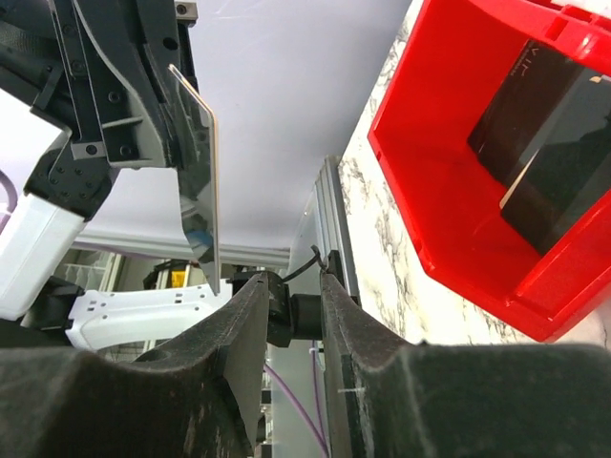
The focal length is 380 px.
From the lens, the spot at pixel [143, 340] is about 461 mm away.
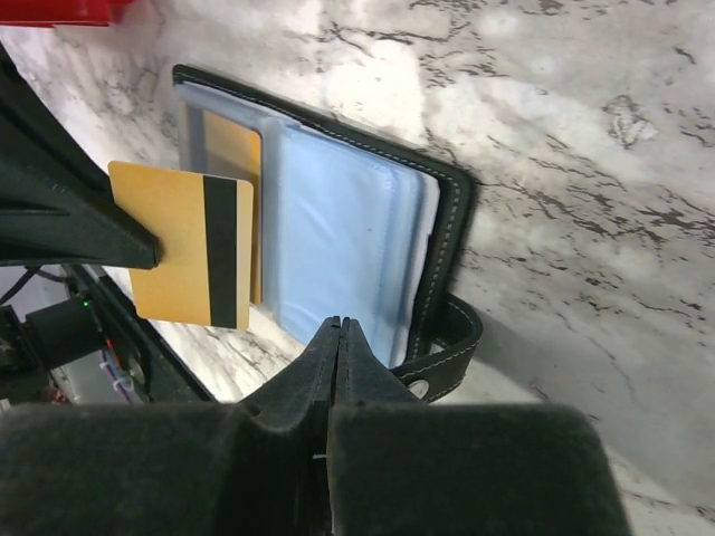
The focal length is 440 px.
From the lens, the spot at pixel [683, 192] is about 94 mm away.
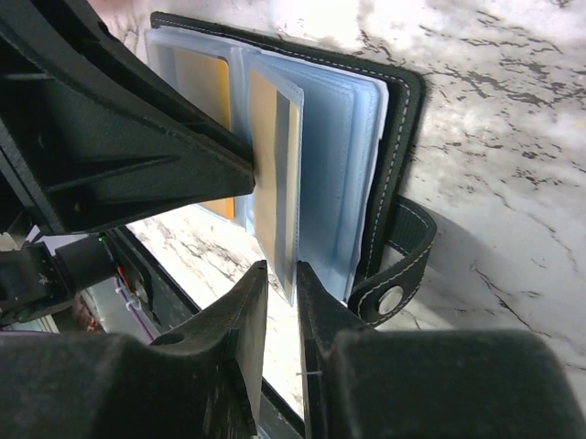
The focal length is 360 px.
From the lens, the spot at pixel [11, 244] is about 130 mm away.
